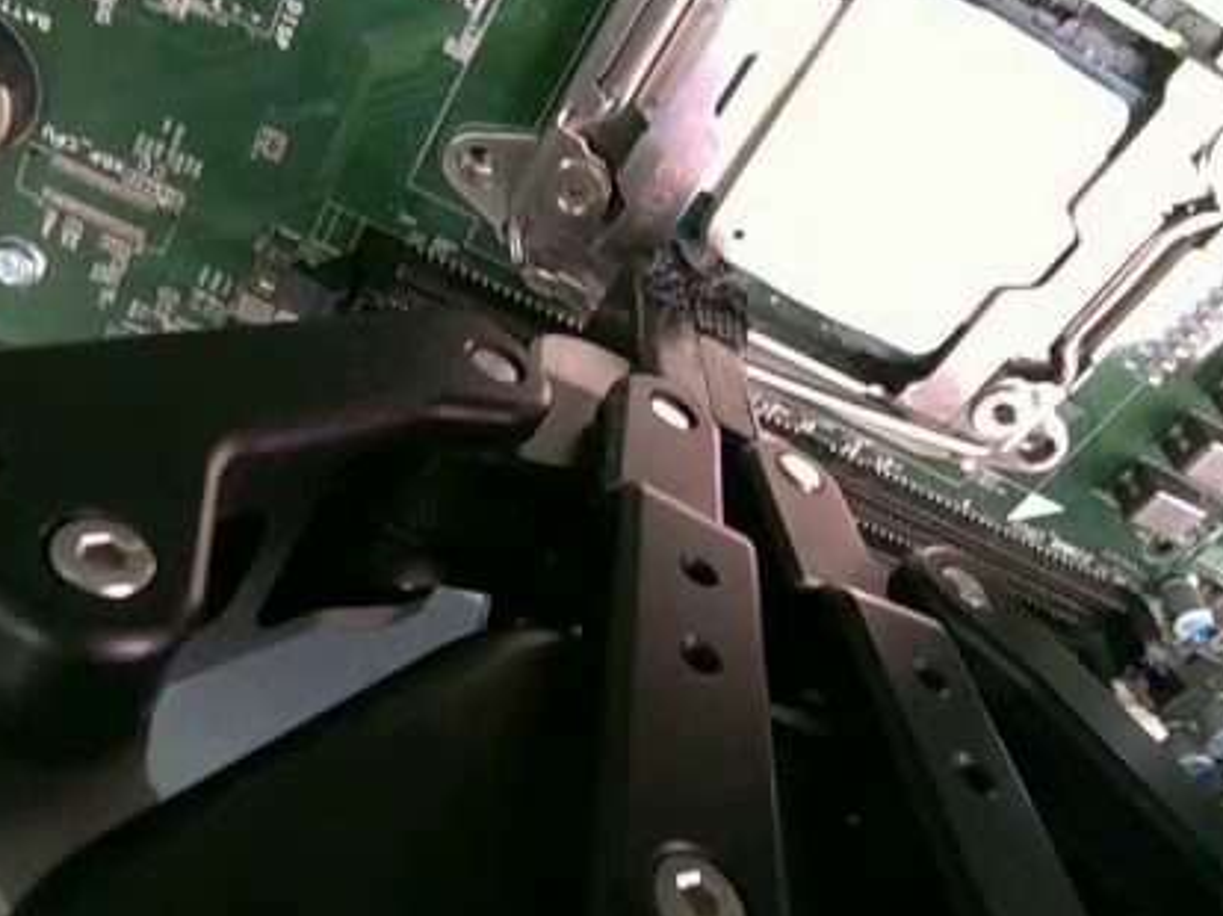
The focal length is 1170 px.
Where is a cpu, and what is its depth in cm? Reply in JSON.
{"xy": [914, 140], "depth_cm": 14.3}
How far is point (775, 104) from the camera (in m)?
0.141
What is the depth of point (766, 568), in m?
0.110
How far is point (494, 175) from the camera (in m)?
0.156
